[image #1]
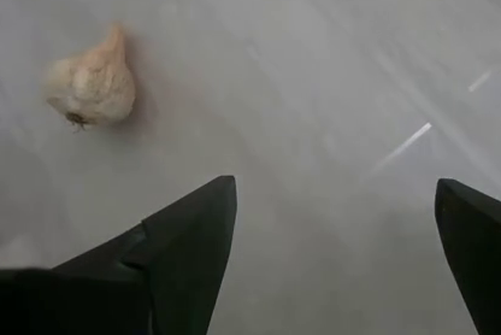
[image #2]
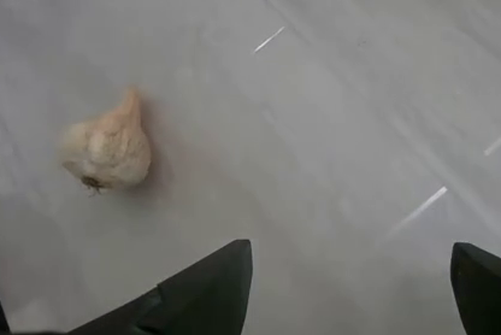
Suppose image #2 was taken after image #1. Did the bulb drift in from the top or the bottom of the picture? The top.
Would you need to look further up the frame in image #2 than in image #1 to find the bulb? No.
